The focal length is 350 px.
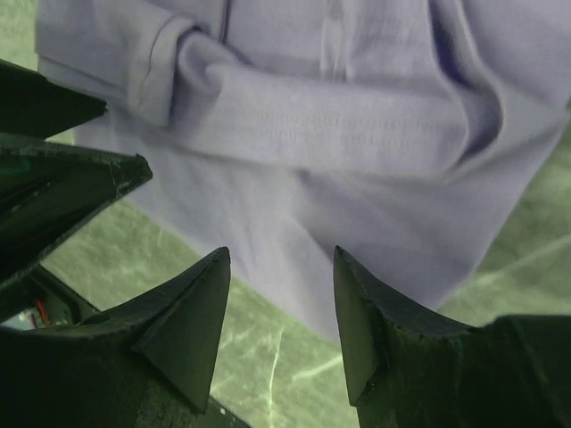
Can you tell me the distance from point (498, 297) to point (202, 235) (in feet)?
0.555

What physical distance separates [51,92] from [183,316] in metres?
0.190

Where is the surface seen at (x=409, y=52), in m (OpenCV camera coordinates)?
(0.045, -0.061, 0.132)

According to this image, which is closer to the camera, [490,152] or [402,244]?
[490,152]

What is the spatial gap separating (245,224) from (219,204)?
0.067 feet

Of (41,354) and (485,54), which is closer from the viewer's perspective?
(41,354)

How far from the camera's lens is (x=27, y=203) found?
0.444ft

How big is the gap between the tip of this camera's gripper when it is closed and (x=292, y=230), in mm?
37

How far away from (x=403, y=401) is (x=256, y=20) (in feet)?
0.542

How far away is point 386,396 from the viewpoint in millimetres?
66

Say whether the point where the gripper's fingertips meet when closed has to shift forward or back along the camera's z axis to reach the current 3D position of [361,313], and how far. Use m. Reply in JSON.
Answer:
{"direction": "back", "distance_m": 0.065}

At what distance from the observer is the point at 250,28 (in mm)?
167

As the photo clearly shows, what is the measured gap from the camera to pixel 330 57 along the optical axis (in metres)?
0.149

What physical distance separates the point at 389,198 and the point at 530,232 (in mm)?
59

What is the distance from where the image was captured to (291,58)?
0.164 meters

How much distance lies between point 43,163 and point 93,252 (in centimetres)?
23.7

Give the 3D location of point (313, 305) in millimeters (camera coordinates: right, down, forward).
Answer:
(11, 50, 189)

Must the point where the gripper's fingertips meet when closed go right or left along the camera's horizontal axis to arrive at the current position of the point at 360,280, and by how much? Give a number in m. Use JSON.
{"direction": "right", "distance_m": 0.025}

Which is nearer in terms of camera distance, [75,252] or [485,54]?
[485,54]

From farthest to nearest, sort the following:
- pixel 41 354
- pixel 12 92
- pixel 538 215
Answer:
pixel 12 92 → pixel 538 215 → pixel 41 354

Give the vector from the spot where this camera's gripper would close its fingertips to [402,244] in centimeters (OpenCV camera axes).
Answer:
(5.4, -0.4, 0.7)

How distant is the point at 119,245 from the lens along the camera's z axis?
1.015 ft

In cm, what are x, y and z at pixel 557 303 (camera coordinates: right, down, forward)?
(11.5, 4.0, 15.1)

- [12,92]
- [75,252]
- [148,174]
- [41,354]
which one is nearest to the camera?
[41,354]

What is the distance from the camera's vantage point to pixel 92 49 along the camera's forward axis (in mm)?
199

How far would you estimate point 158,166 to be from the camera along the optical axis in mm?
224

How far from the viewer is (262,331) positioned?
0.849ft
